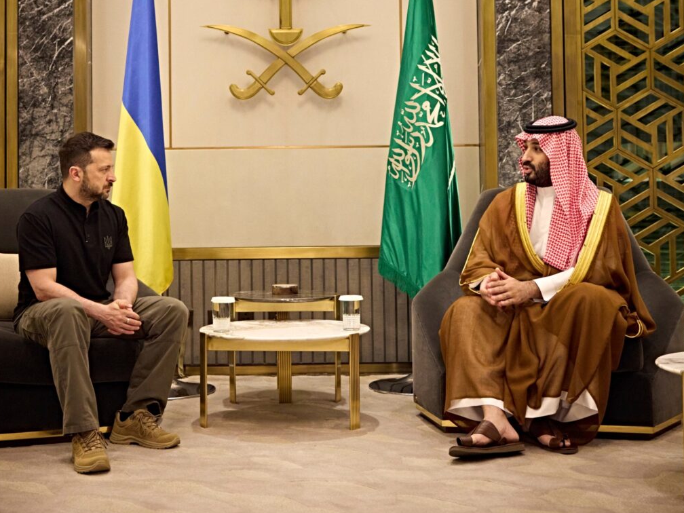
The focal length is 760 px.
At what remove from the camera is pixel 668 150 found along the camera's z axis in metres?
4.40

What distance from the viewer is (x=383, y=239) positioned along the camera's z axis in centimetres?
410

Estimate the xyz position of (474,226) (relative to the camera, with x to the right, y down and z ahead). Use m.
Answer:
(0.61, -0.14, 3.51)

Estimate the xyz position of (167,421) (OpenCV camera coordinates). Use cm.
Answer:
(-74, 70, 324)

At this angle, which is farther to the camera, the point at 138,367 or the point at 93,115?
the point at 93,115

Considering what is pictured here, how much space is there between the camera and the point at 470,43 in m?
4.54

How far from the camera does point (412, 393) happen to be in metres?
3.67

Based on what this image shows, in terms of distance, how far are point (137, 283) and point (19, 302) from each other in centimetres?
47

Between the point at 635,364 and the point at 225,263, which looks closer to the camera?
the point at 635,364

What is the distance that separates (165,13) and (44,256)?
7.47ft

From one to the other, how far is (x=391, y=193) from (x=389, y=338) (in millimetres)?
907

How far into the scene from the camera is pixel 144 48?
13.3 ft

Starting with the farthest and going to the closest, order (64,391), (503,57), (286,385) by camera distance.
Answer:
(503,57) → (286,385) → (64,391)

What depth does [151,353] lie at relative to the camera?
9.52ft

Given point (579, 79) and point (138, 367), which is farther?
point (579, 79)

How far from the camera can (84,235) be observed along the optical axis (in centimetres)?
293

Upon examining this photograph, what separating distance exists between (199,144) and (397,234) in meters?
1.37

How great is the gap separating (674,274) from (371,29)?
2.28 metres

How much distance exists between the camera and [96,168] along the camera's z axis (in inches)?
114

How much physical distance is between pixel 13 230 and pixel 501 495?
7.68 ft

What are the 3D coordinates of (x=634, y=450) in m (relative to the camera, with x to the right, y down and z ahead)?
(1.04, 0.69, 2.70)

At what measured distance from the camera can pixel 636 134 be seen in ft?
14.5

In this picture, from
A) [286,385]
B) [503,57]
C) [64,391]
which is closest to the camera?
[64,391]
